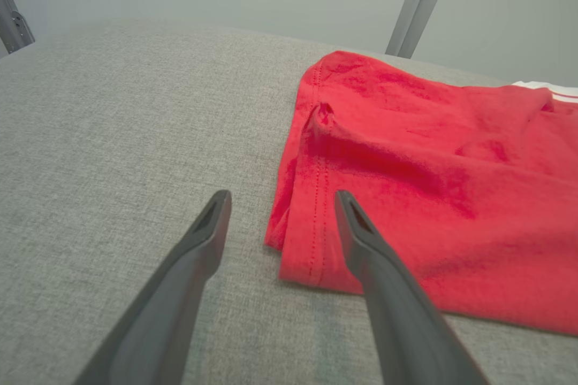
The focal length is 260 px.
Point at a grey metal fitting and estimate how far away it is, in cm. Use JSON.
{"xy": [5, 31], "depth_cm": 65.8}
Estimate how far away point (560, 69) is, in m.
0.592
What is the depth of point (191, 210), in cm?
13.7
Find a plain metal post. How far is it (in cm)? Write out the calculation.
Position in the image: (410, 27)
Edges: (396, 21), (423, 31)
Apparent span = sqrt((423 - 396)**2 + (31 - 21)**2) = 29 px
Real span ~ 6.8 cm
Distance from the camera = focal length * real span / apparent span = 260 * 6.8 / 29 = 61.0 cm
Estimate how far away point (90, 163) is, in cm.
15.2
